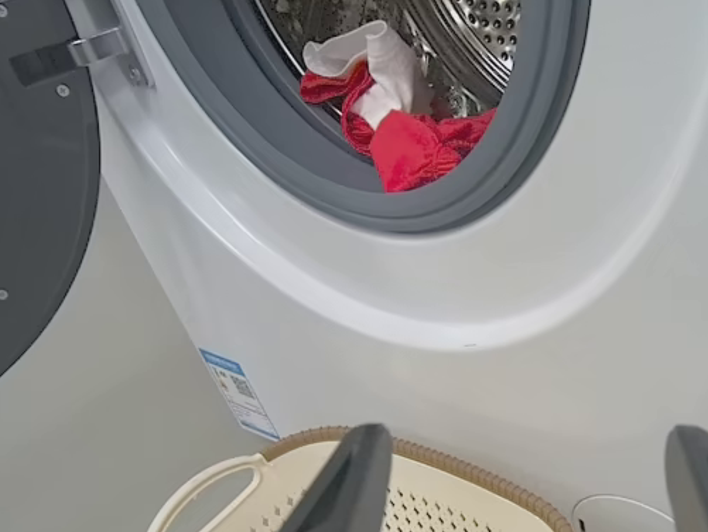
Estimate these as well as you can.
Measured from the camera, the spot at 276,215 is 55.8 cm away.
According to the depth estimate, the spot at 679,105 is 29.1 cm from the camera.
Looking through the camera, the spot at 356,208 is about 49.2 cm away.
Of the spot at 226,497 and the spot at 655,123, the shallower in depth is the spot at 655,123.
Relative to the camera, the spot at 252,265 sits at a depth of 58.3 cm.
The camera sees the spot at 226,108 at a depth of 53.9 cm.
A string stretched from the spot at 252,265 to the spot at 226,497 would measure 34.6 cm.
